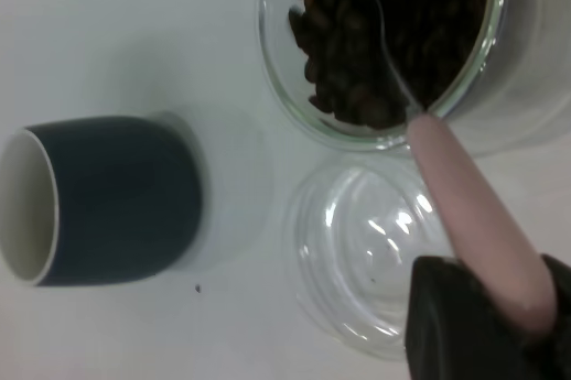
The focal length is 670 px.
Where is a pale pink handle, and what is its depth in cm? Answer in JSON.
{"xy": [488, 242], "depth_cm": 11.5}
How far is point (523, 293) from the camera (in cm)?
10.9
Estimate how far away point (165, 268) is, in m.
0.376
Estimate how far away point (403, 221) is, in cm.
27.4
